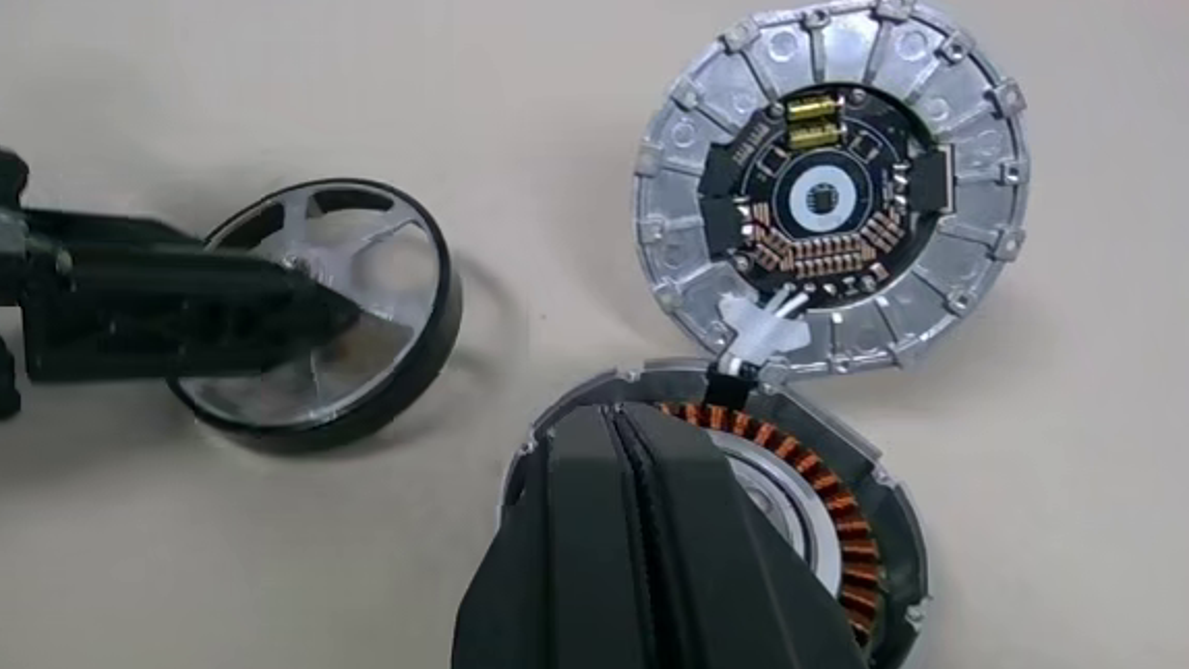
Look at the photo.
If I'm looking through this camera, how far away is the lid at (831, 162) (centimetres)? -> It's 18.8 centimetres away.
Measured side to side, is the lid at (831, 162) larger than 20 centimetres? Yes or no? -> no
